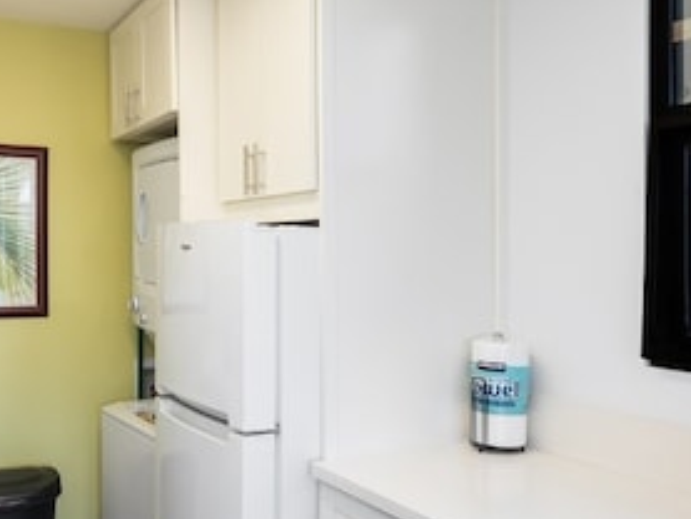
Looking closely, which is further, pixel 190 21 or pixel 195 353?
pixel 190 21

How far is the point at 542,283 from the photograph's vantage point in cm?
249

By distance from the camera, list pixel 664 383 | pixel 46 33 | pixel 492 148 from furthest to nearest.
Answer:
pixel 46 33, pixel 492 148, pixel 664 383

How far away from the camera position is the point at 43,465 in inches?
130

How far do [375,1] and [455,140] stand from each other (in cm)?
47

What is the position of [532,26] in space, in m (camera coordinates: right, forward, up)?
(0.53, 2.50, 0.68)

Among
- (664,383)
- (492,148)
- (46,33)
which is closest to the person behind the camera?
(664,383)

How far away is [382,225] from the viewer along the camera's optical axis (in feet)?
7.72

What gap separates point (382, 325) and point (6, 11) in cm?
200

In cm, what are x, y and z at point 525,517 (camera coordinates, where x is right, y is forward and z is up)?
(37, 184, -55)

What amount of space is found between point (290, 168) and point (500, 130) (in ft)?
2.20

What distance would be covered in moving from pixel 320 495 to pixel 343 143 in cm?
95

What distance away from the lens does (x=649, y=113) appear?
2.21m

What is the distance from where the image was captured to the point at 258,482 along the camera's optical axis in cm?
215

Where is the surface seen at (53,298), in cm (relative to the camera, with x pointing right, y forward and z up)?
(-122, 333, -16)

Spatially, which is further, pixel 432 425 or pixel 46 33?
pixel 46 33

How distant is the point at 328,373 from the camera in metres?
2.25

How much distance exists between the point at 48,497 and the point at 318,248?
155 cm

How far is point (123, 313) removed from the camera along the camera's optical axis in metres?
3.49

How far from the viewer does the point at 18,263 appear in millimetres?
3258

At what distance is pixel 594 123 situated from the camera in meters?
2.35

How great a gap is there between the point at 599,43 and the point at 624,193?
0.41 meters
